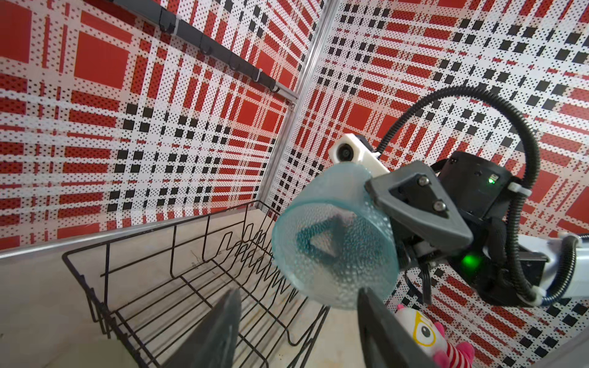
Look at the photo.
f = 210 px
Q1. What is the distance between the camera and the silver screw near x=438, y=205 (mm)? Roughly is fine. Spell it out.
A1. one hundred fifty-nine millimetres

Q2. Relative to my gripper, is the silver screw near x=438, y=205 on the left or the right?
A2. right

Q3. How much do I need to move up or down, in my own frame, to center the gripper on the silver screw near x=438, y=205 (mm)? Roughly is fine. Spell it out.
A3. up by two millimetres

